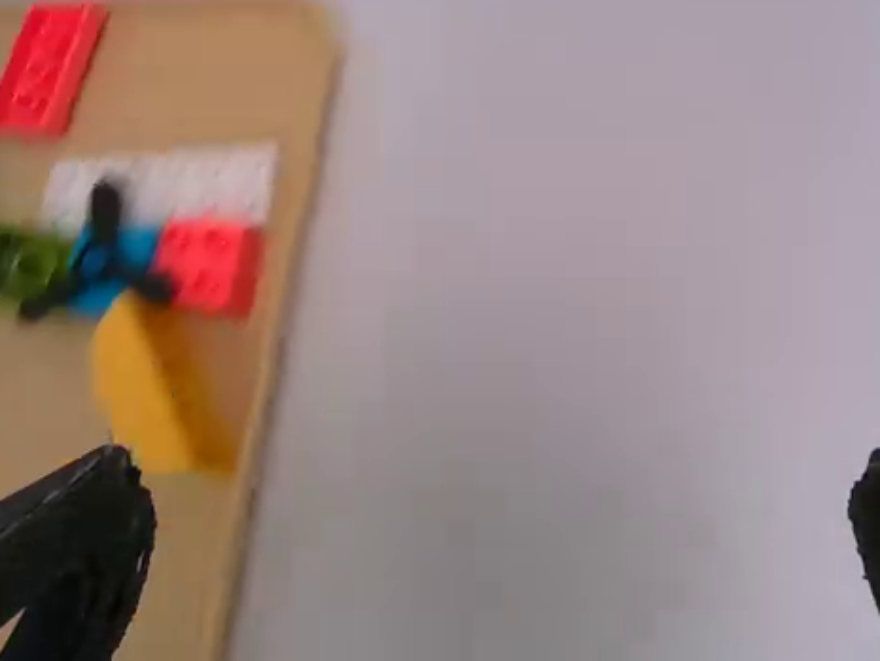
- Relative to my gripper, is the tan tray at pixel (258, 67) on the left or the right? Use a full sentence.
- With respect to the fingers, the tan tray at pixel (258, 67) is located on the left.
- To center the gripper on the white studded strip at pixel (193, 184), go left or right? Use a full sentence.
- To grasp the white studded strip at pixel (193, 184), the jaws have to slide left.
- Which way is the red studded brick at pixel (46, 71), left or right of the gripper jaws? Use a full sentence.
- To center on the red studded brick at pixel (46, 71), the arm must translate left.
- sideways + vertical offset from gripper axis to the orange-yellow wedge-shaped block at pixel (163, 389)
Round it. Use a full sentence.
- Aligning the claw with the orange-yellow wedge-shaped block at pixel (163, 389) in the gripper frame takes 10 centimetres left and 7 centimetres down.
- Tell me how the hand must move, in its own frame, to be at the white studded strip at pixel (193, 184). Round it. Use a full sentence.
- The hand-frame displacement from the fingertips to the white studded strip at pixel (193, 184) is 11 centimetres left, 4 centimetres down and 19 centimetres forward.
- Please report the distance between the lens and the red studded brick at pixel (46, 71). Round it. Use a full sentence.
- From the lens, the red studded brick at pixel (46, 71) is about 31 centimetres away.
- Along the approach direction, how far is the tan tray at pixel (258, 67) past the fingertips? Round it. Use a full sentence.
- The axial distance from the jaws to the tan tray at pixel (258, 67) is 23 centimetres.
